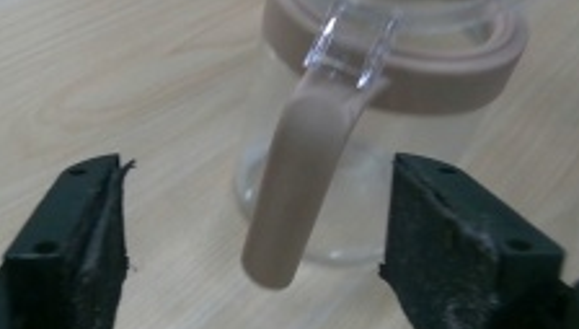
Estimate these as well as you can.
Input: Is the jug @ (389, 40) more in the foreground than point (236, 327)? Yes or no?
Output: yes
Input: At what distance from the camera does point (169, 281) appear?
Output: 197 mm
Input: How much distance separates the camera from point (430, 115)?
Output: 164 mm
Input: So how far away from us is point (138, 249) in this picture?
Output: 203 mm
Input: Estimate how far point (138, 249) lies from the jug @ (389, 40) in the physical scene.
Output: 117 mm
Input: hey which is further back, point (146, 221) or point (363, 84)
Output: point (146, 221)
